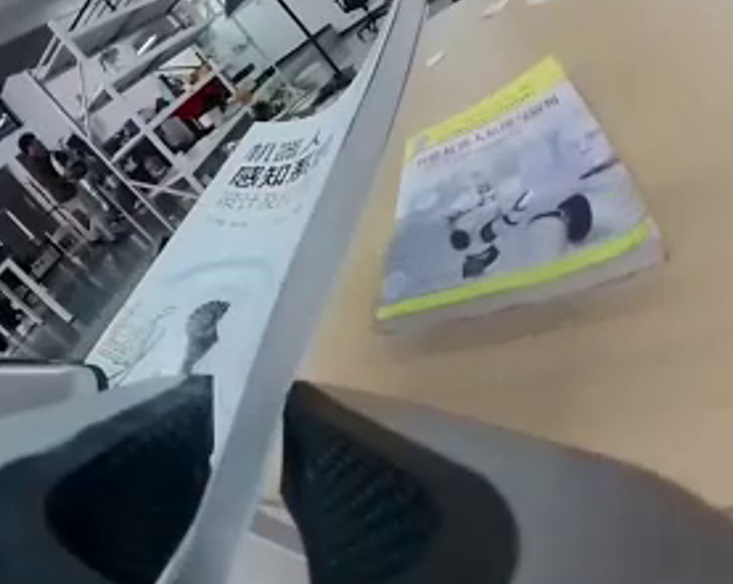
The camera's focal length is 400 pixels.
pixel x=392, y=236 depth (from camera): 0.356 m
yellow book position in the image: x=514, y=186
